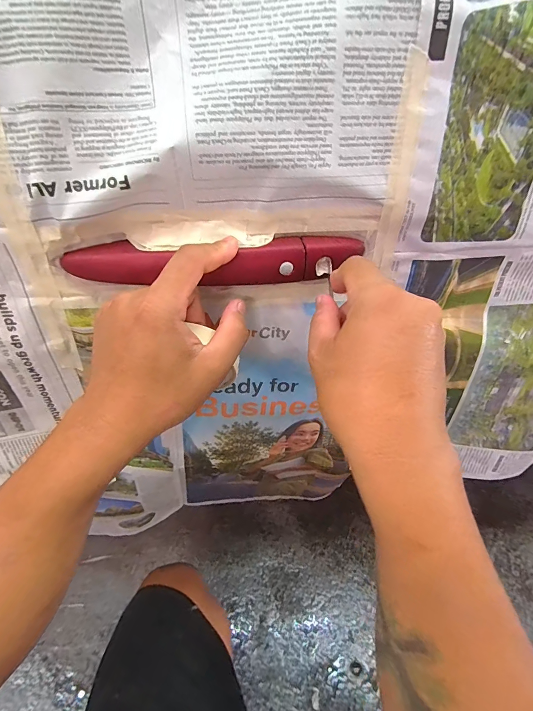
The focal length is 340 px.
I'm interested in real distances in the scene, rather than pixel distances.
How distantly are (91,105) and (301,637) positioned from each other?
3.093 feet

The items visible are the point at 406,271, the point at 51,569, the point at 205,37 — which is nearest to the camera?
the point at 205,37

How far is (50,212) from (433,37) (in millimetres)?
275

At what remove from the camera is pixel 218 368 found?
0.789 ft

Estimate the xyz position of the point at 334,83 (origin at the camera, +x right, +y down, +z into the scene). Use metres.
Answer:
(0.043, -0.173, 0.218)

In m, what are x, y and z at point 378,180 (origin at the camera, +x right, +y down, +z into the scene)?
(0.082, -0.129, 0.252)

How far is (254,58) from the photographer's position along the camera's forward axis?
21.0cm

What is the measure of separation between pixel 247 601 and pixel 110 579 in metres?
0.321

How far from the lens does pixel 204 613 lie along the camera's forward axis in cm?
54.7

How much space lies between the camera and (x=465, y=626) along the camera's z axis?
17.6 cm

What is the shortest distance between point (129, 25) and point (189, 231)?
120 millimetres

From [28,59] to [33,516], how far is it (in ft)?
0.925

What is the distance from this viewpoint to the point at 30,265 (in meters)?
0.258

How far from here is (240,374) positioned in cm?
35.1

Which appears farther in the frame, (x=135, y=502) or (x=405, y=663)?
(x=135, y=502)

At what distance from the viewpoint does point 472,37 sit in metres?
0.216

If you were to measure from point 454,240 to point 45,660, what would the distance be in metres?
1.020

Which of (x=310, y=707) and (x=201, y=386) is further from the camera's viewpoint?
(x=310, y=707)

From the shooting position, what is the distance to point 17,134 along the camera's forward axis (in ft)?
0.701

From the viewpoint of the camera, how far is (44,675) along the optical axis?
68.0 centimetres

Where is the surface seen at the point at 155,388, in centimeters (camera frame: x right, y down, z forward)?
(-7.2, 2.2, 22.1)

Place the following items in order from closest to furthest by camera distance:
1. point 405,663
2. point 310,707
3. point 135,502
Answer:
point 405,663 → point 135,502 → point 310,707

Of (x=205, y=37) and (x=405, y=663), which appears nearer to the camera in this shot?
(x=405, y=663)
